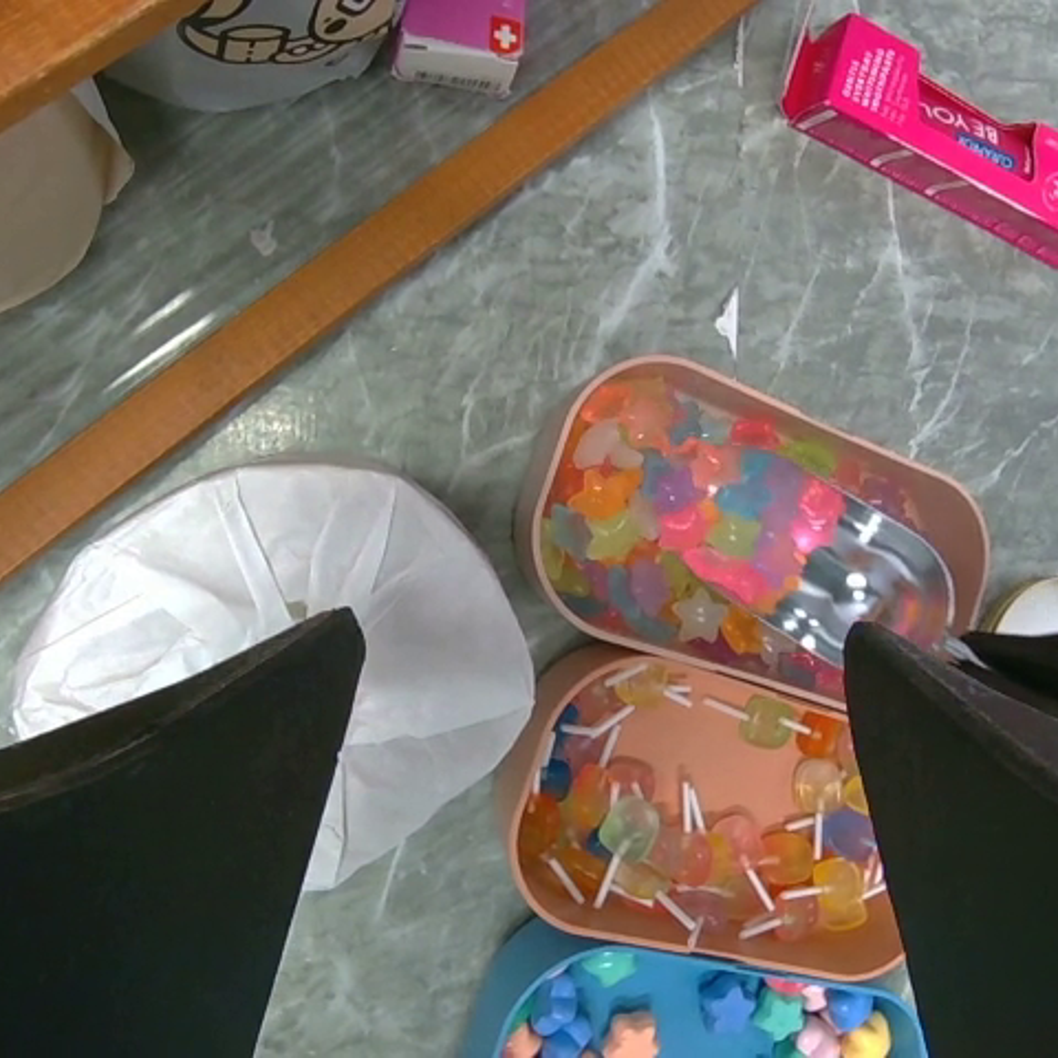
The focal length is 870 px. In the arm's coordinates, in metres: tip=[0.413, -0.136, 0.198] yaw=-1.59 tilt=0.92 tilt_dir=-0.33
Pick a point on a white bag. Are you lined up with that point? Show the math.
White bag: pixel (265, 545)
Going straight down, the gripper lands at: (501, 599)
Offset right in the image ≈ -0.055 m
Offset up in the image ≈ 0.014 m
Image right, in the arm's axes = (cos(yaw), sin(yaw)) = (cos(-1.59), sin(-1.59)) = (-0.019, -1.000)
Image up, in the arm's axes = (-sin(yaw), cos(yaw)) = (1.000, -0.019)
Move = offset right × image right + offset up × image up = -0.055 × (-0.019, -1.000) + 0.014 × (1.000, -0.019) = (0.015, 0.055) m
Goal = tip + move = (0.413, -0.136) + (0.015, 0.055) = (0.428, -0.081) m
Length of the move = √(0.015² + 0.055²) = 0.057 m
Lined up (within 0.02 m)? 0.057 ≥ 0.02, so no
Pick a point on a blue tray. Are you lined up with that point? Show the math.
Blue tray: pixel (666, 979)
Going straight down, the gripper lands at: (501, 599)
Offset right in the image ≈ 0.095 m
Offset up in the image ≈ -0.170 m
Image right, in the arm's axes = (cos(yaw), sin(yaw)) = (cos(-1.59), sin(-1.59)) = (-0.019, -1.000)
Image up, in the arm's axes = (-sin(yaw), cos(yaw)) = (1.000, -0.019)
Move = offset right × image right + offset up × image up = 0.095 × (-0.019, -1.000) + (-0.170) × (1.000, -0.019) = (-0.172, -0.092) m
Goal = tip + move = (0.413, -0.136) + (-0.172, -0.092) = (0.241, -0.228) m
Length of the move = √((-0.172)² + (-0.092)²) = 0.195 m
Lined up (within 0.02 m)? 0.195 ≥ 0.02, so no
